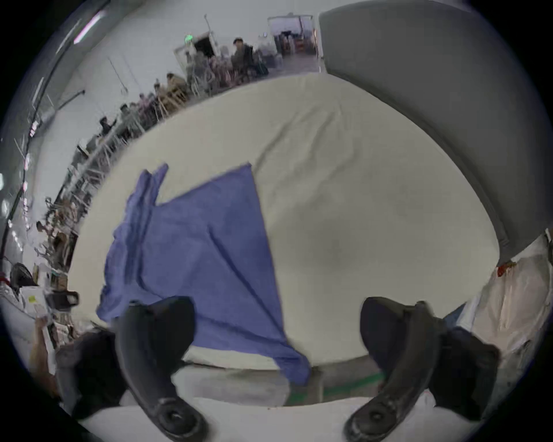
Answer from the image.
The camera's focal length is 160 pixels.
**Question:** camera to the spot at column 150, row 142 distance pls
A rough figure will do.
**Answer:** 807 millimetres

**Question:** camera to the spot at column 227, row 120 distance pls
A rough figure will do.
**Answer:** 596 millimetres

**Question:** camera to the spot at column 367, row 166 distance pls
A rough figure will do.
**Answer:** 319 millimetres

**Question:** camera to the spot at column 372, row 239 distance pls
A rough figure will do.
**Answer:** 242 millimetres

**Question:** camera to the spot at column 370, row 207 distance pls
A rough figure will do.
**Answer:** 271 millimetres

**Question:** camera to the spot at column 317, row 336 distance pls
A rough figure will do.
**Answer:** 191 millimetres

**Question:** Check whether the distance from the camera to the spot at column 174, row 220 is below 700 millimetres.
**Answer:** yes

